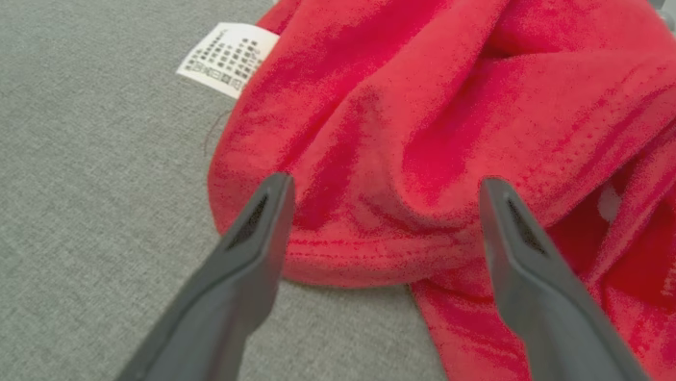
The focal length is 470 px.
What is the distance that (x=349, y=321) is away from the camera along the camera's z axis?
0.476ft

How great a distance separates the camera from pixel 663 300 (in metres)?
0.114

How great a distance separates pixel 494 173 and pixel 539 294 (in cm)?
4.1

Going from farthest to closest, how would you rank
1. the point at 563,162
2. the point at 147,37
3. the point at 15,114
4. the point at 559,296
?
1. the point at 147,37
2. the point at 15,114
3. the point at 563,162
4. the point at 559,296

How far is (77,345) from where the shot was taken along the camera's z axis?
15.2cm

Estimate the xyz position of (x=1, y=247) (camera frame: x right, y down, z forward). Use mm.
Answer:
(-120, 20, 180)

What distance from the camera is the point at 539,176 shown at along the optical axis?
0.103 m

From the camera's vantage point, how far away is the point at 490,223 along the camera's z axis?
9.1 centimetres

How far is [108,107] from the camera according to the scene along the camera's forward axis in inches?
8.93

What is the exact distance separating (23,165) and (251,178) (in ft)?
0.414

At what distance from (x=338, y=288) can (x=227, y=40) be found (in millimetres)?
85

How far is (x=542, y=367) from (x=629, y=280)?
6.7 cm

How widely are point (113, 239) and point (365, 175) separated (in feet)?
0.336

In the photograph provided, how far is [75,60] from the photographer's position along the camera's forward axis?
10.14 inches

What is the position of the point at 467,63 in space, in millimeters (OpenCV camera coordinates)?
(36, -36, 126)

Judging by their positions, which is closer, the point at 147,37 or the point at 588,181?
the point at 588,181

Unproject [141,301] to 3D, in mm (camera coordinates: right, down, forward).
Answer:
(-63, 35, 159)

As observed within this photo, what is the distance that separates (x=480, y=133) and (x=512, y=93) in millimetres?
14

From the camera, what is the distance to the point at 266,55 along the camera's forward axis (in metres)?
0.142

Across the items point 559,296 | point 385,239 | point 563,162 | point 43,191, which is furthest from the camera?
point 43,191

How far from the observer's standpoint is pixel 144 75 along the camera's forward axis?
242 millimetres

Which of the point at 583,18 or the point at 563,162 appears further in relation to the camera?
the point at 583,18

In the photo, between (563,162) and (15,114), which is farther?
(15,114)
